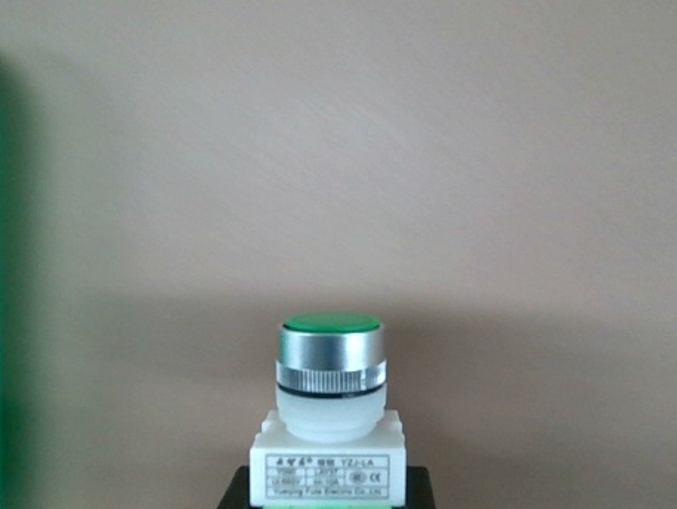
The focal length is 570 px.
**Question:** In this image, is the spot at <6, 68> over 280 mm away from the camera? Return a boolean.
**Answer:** false

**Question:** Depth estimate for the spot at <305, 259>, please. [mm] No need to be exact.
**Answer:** 218 mm

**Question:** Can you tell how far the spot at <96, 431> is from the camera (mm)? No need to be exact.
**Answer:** 223 mm

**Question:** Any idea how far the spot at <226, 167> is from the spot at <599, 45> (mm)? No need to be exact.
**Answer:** 145 mm

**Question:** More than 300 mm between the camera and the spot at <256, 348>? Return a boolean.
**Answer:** false

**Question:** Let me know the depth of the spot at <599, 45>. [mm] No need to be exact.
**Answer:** 210 mm

